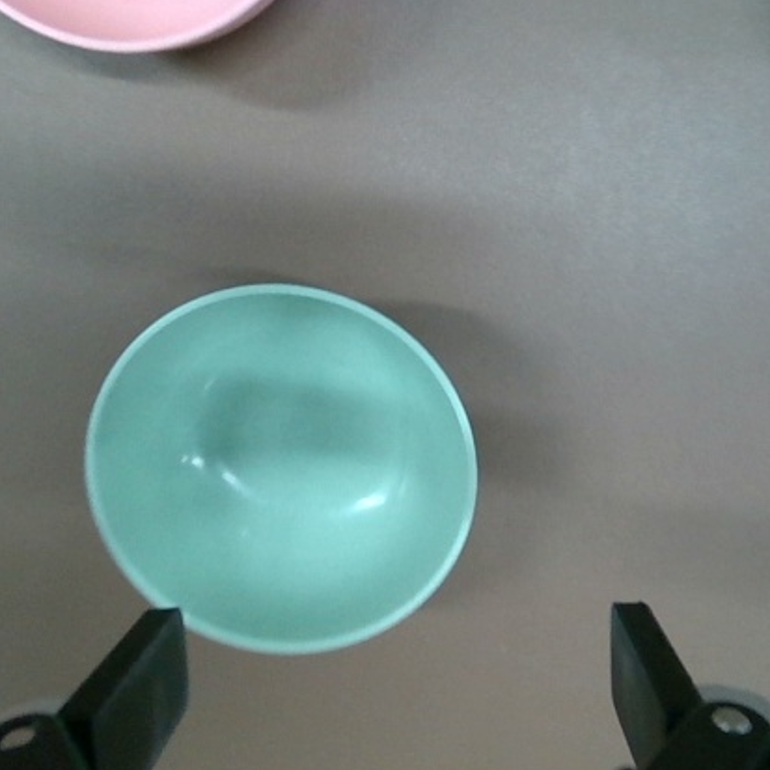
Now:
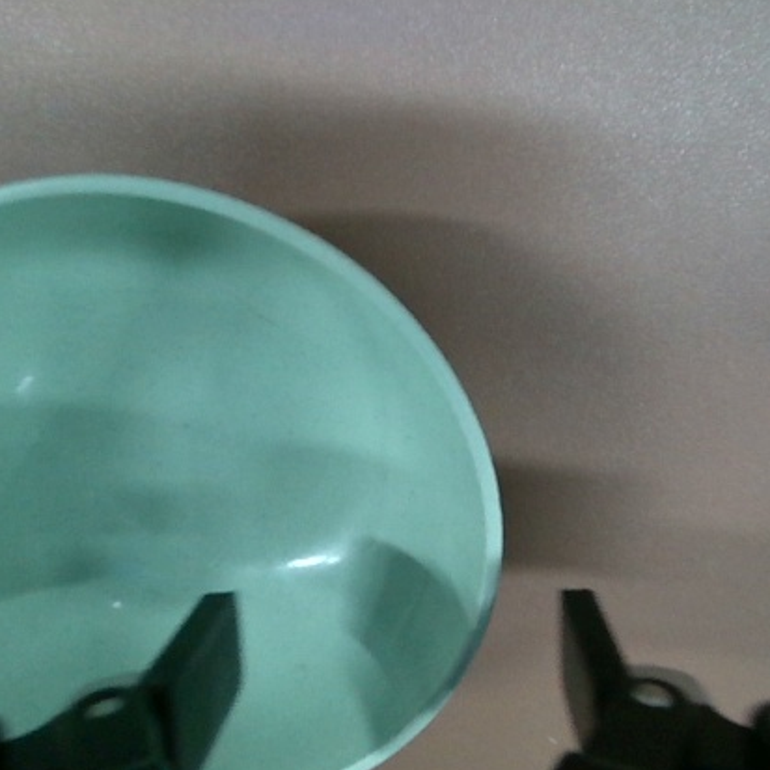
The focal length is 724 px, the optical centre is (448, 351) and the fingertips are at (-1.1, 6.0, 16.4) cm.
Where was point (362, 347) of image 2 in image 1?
[391, 360]
